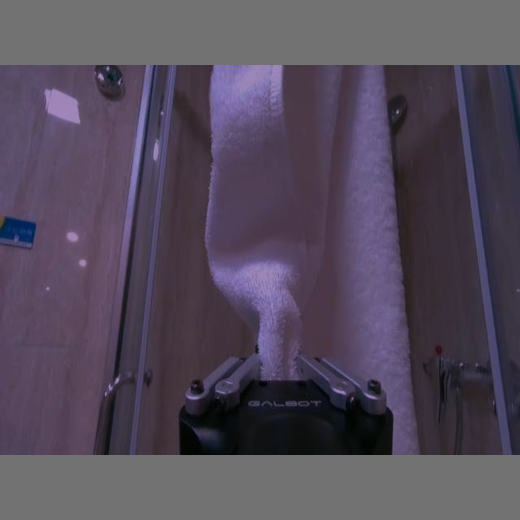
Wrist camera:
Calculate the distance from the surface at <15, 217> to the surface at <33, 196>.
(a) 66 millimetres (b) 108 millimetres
a

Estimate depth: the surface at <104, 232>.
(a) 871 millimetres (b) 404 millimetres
a

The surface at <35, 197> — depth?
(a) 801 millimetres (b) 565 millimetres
a

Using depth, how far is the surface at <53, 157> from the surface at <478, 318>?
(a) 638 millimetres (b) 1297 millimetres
b

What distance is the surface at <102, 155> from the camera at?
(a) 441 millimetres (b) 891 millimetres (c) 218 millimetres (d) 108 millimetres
b

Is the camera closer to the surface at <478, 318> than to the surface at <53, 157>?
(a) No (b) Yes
b

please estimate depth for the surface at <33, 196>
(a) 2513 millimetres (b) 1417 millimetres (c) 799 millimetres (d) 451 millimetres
c

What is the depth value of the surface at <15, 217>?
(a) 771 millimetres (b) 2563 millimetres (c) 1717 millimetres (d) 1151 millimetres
a

